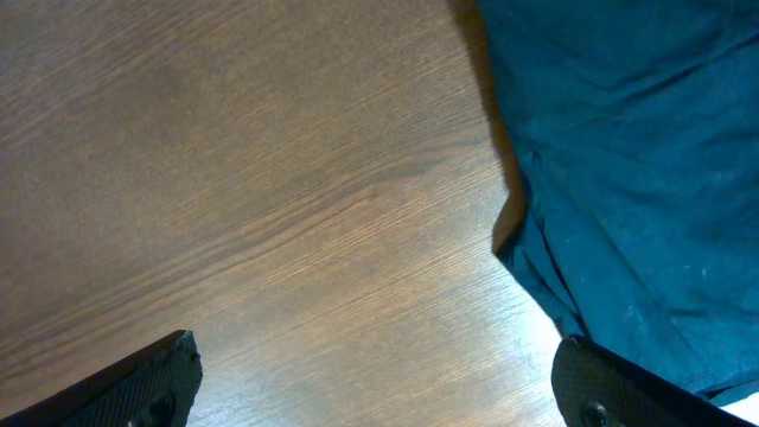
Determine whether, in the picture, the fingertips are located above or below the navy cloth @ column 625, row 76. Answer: below
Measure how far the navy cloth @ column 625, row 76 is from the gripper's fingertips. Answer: 0.274 m
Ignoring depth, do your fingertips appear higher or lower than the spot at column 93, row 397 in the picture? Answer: higher
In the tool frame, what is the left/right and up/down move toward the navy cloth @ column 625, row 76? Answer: 0.171 m right, 0.047 m up
